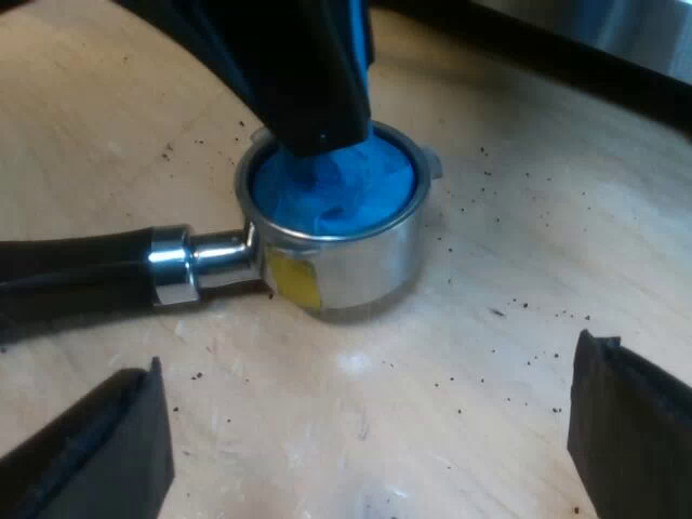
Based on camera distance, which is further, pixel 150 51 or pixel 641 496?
pixel 150 51

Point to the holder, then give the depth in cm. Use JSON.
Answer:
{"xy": [346, 260], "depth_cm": 18.4}

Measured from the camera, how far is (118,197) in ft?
0.839

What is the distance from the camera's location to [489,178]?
254 mm

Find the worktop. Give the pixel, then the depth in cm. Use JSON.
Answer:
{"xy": [454, 411], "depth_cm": 20.2}

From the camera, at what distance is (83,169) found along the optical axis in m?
0.265

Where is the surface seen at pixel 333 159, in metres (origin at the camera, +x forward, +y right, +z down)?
(0.171, -0.006, -0.029)

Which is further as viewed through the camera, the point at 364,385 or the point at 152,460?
the point at 364,385

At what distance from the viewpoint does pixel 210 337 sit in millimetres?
219

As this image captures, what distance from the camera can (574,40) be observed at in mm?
246

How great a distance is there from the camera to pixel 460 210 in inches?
9.68

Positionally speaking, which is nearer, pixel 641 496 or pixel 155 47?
pixel 641 496

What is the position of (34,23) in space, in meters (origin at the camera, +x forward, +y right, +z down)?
(0.322, -0.156, -0.120)

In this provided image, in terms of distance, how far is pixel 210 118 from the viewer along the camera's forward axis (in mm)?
278

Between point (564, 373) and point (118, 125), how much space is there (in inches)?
7.93

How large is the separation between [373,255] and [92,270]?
0.286 ft

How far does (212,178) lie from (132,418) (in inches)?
6.99

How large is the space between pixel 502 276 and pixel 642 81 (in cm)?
10.2

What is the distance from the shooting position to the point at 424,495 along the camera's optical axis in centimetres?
18.8
